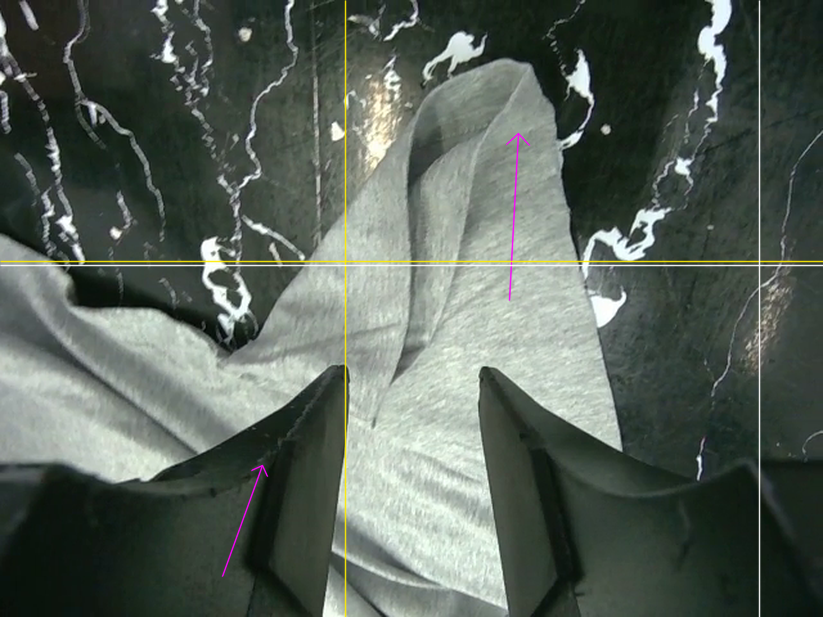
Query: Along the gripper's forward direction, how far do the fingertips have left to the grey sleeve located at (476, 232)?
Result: 6.5 cm
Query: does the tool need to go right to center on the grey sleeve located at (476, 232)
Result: Yes
